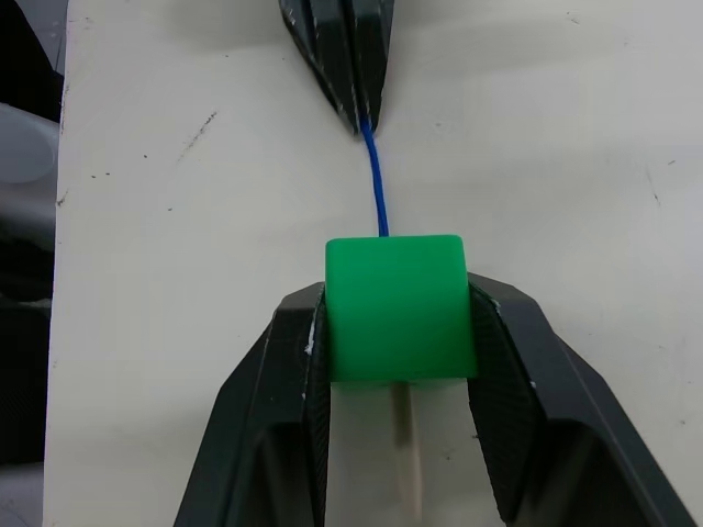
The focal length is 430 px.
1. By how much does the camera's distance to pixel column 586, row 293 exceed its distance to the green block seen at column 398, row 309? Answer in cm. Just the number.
2.9
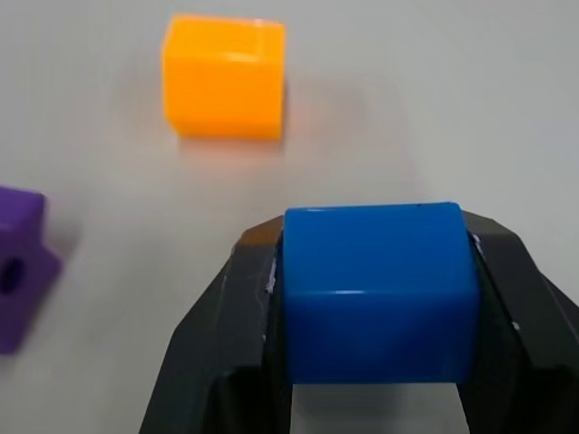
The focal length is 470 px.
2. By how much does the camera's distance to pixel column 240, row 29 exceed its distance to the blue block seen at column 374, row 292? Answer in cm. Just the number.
5.5
